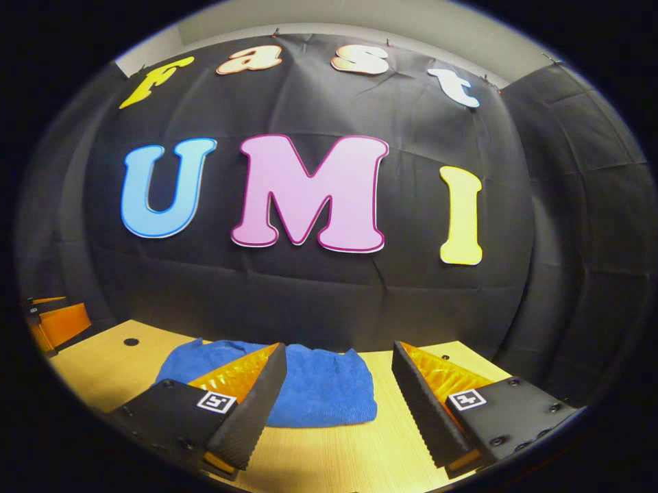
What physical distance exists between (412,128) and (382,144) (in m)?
0.128

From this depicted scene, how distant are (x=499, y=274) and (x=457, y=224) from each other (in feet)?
0.854

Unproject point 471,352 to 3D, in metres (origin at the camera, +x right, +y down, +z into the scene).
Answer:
(0.411, 0.349, 0.467)

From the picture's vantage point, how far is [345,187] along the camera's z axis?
0.485 meters

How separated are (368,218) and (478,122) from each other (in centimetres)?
60.6

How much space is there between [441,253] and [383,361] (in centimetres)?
35.5

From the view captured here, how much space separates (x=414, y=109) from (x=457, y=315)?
71.4 cm

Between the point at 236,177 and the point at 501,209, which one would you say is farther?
the point at 501,209

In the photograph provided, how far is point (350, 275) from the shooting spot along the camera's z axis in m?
0.505

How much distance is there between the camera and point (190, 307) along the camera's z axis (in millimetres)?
499

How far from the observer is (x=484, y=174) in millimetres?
520

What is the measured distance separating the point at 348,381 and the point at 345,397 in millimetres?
85

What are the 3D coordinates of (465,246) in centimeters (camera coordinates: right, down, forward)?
(37.4, -0.3, 51.8)

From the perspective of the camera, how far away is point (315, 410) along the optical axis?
26.9cm

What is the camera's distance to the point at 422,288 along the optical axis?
0.520 meters

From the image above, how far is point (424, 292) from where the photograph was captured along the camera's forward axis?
0.522 m

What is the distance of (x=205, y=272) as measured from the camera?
1.604ft

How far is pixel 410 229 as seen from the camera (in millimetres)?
504

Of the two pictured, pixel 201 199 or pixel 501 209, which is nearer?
pixel 201 199

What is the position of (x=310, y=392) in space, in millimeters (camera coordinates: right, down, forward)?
(-40, 331, 347)
